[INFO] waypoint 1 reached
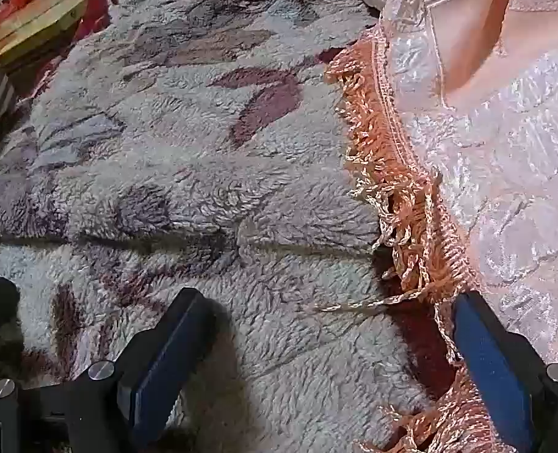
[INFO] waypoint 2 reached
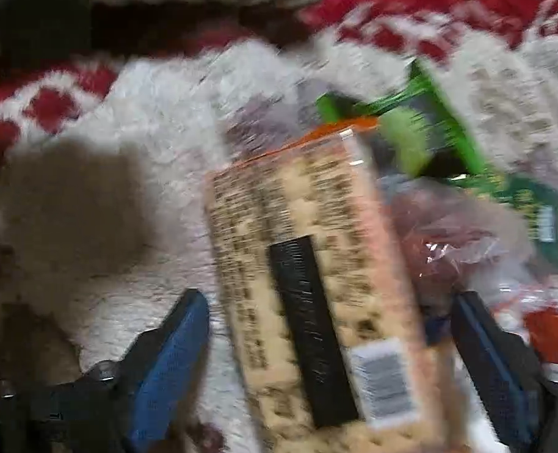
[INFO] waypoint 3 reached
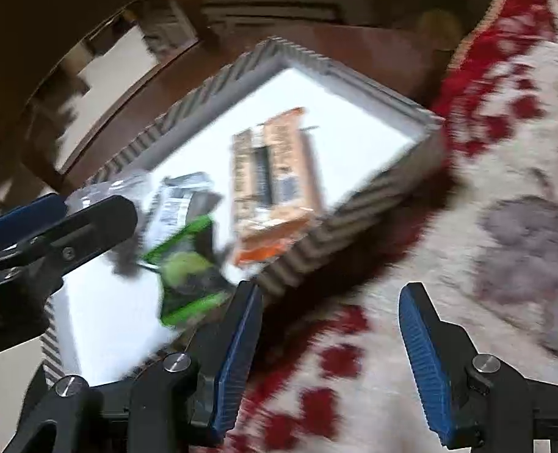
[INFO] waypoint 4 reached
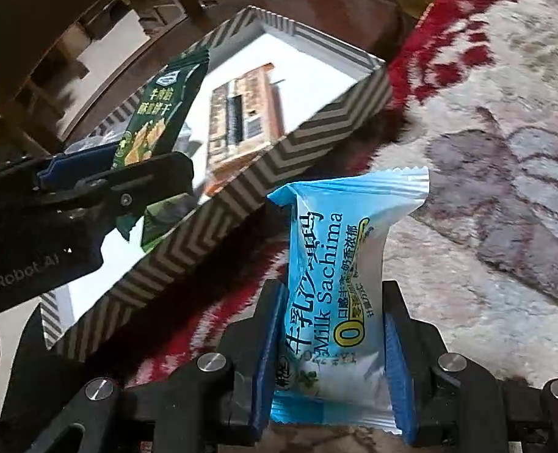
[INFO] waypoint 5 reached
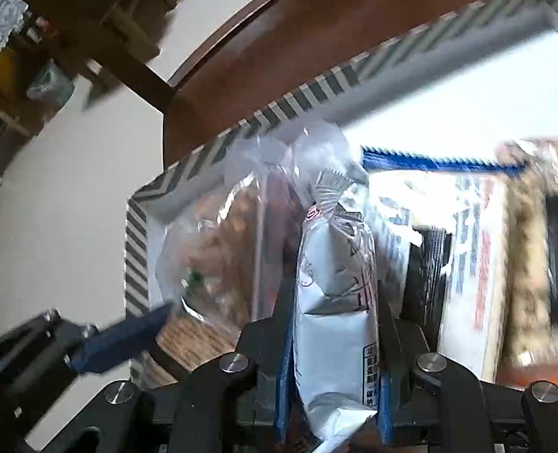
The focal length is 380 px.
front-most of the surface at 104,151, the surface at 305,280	The surface at 305,280.
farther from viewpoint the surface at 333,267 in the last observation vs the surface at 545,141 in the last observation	The surface at 545,141 in the last observation.
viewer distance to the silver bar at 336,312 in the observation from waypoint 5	3.0 inches.
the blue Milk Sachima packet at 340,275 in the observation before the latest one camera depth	3.7 inches.
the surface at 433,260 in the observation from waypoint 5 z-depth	4.6 inches.
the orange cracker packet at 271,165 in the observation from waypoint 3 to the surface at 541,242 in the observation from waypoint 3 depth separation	3.2 inches.
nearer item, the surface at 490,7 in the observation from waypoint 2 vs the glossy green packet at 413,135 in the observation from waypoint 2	The glossy green packet at 413,135 in the observation from waypoint 2.
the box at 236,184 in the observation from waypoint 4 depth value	9.3 inches.
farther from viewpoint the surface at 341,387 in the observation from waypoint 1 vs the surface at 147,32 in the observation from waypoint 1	The surface at 147,32 in the observation from waypoint 1.
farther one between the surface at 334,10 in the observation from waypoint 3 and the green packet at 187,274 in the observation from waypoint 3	The surface at 334,10 in the observation from waypoint 3.
